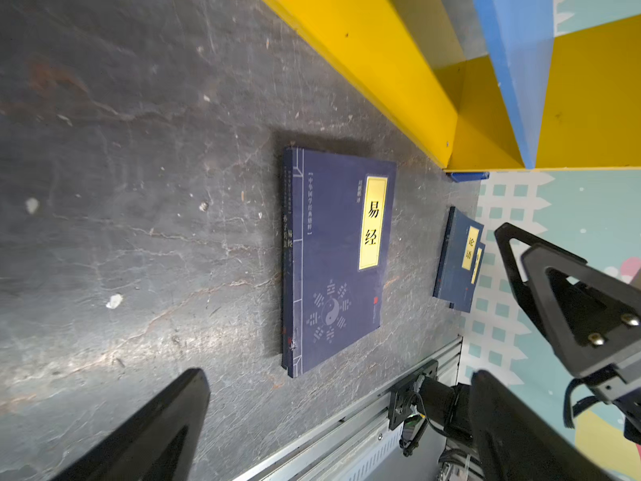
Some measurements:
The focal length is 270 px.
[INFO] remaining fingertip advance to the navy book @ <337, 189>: 0.175m.
